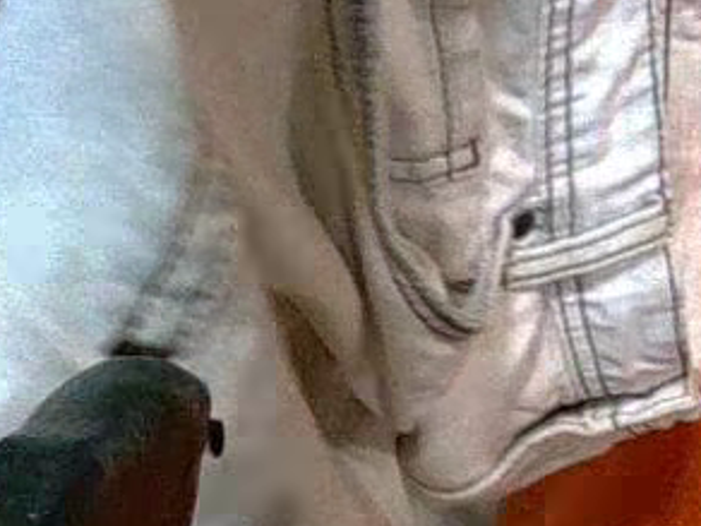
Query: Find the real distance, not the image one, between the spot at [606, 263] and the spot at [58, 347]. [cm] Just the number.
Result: 17.3
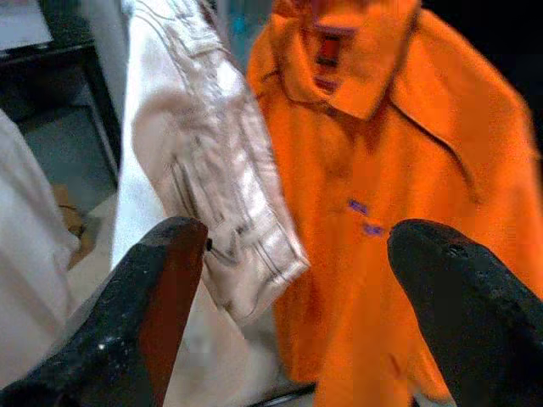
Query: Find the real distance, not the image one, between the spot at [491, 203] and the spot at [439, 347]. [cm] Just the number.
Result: 19.3
